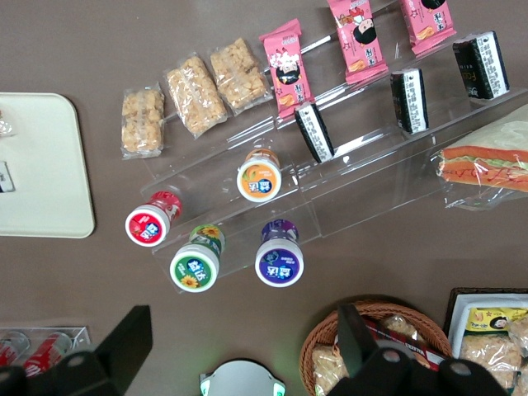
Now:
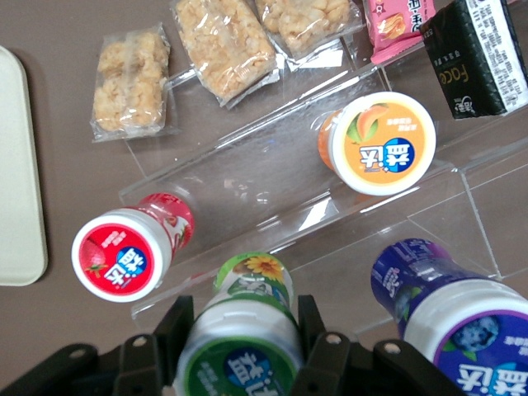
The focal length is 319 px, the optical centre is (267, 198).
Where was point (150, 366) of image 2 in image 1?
on the gripper
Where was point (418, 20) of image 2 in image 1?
[301, 97]
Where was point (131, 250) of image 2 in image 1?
[152, 224]
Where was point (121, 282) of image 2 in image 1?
[148, 238]
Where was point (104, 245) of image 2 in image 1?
[139, 222]
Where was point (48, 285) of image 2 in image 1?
[96, 237]
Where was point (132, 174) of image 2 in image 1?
[144, 172]
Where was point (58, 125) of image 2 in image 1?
[97, 142]
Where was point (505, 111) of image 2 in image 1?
[321, 162]
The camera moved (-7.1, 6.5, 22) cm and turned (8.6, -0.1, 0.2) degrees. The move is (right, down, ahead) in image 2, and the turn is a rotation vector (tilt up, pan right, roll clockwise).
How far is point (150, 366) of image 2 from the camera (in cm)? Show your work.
In image 1: it moves with the camera, so can't triangulate
Depth: about 8.6 cm
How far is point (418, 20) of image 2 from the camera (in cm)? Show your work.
In image 1: (301, 97)
Lens distortion: small
Without the rotation = (301, 97) rotated by (-8.6, 0.1, -0.2) degrees = (300, 148)
Shift in y = 148 - 20 = 128 px
Pixels from centre = 148 - 198 = -50 px
Depth = (focal length * move down - pixels from centre * move ahead) / shift = (319 * 6.5 - (-50) * 22) / 128 = (2073.5 - (-1100)) / 128 = 3173.5 / 128 = 24.8 cm
